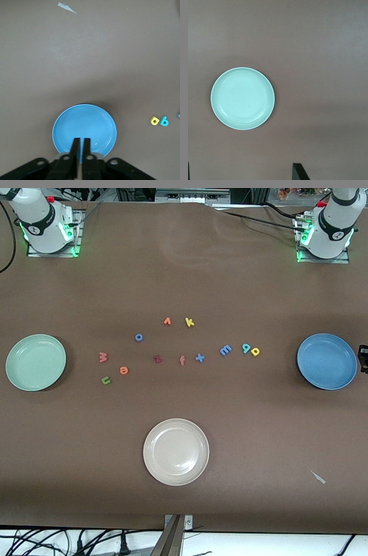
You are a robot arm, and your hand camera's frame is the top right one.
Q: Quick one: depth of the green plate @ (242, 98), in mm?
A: Approximately 563 mm.
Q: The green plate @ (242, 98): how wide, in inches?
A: 7.8 in wide.
